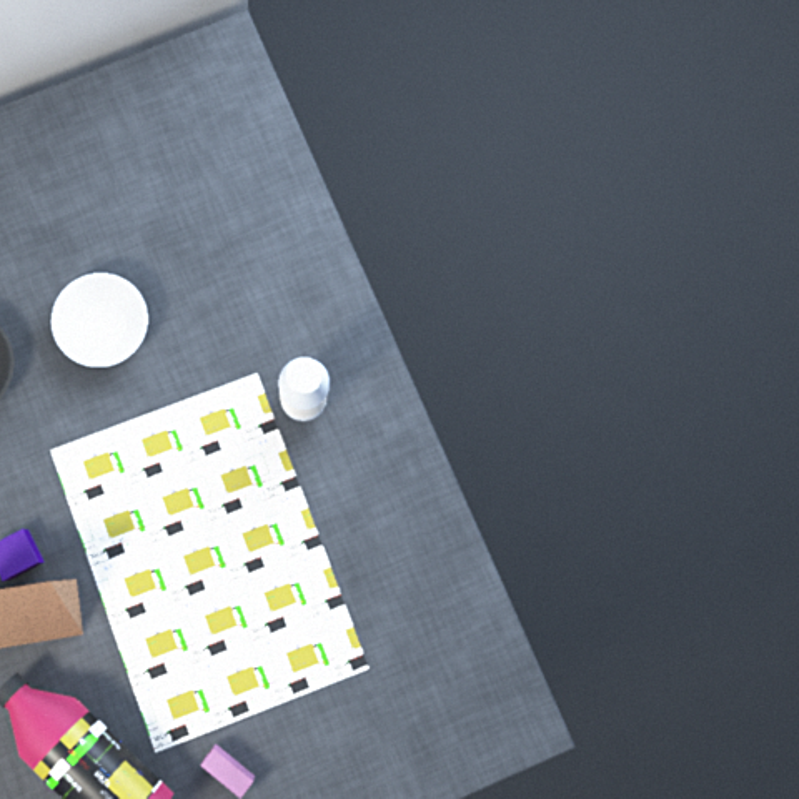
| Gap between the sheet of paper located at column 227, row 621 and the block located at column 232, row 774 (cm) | 1.3 |
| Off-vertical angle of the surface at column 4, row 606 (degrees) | 26 |
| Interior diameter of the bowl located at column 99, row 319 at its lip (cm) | 8.5 |
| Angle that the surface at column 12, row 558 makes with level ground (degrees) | 0 |
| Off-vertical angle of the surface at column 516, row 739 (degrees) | 90 |
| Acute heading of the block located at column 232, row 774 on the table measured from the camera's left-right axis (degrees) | 37 |
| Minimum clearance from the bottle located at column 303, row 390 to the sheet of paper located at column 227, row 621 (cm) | 1.2 |
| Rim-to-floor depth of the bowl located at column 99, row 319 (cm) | 1.9 |
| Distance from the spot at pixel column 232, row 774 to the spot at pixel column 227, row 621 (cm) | 13.5 |
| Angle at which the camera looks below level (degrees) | 80 |
